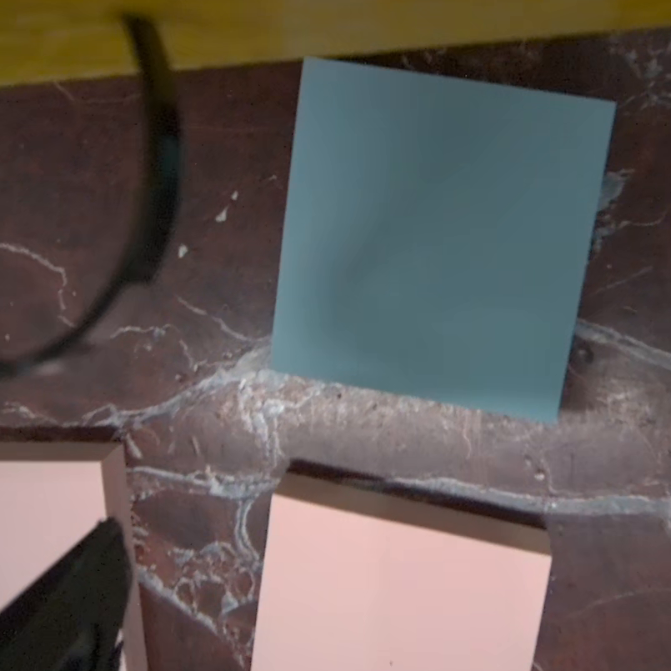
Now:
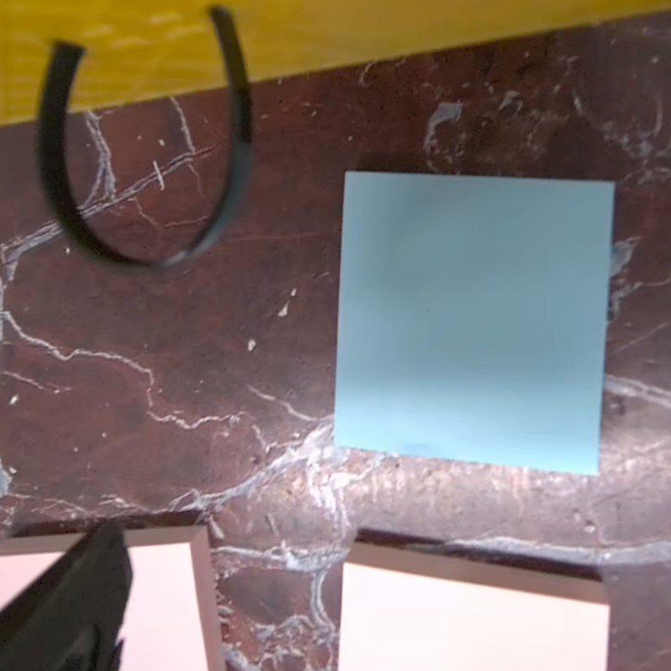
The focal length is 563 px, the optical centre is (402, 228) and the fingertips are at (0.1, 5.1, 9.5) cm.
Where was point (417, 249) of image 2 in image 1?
[381, 160]
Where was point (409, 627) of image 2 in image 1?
[340, 567]
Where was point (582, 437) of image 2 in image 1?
[543, 383]
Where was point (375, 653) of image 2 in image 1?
[301, 591]
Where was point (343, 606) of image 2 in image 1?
[269, 537]
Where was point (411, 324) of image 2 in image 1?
[367, 243]
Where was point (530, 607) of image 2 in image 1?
[470, 554]
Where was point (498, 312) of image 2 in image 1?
[467, 241]
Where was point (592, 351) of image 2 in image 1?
[566, 293]
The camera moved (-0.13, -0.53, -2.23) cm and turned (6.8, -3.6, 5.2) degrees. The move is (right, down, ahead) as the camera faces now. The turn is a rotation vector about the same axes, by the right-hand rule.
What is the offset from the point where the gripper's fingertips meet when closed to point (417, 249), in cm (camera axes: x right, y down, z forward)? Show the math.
Match in image 1: (381, 160)
Lens distortion: small, but non-square pixels can throw off triangulation
Depth by eye ≈ 16.7 cm
Right of the camera = (x − centre x) × depth ÷ focal length = (417 − 402) × 16.7 ÷ 563 = 0.4 cm
Down from the camera = (y − centre y) × depth ÷ focal length = (249 − 228) × 16.7 ÷ 563 = 0.6 cm
Offset = (right, down, depth) − fingertips = (0.4, 0.6, 16.7) − (0.1, 5.1, 9.5) = (0.3, -4.5, 7.2) cm
If I closed now, would that point be between the fingertips? no
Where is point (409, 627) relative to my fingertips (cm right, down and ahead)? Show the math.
Match in image 1: (340, 567)
Lens distortion: small, but non-square pixels can throw off triangulation
Depth by eye ≈ 16.8 cm
Right of the camera ≈ 0.2 cm
Down from the camera ≈ 11.1 cm
Offset = (right, down, depth) − fingertips = (0.2, 11.1, 16.8) − (0.1, 5.1, 9.5) = (0.1, 6.0, 7.3) cm
If I closed now, would that point be between the fingertips? no
